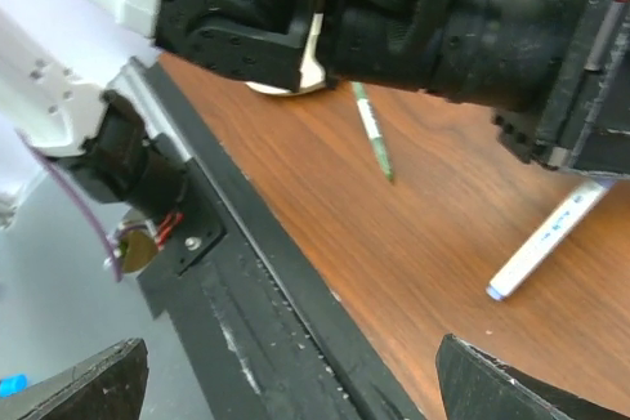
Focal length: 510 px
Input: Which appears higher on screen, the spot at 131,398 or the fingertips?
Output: the fingertips
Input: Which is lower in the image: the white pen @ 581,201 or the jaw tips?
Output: the jaw tips
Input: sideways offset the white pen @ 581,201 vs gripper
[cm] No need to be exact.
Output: right by 18
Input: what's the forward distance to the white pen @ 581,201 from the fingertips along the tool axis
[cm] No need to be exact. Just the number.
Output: 15
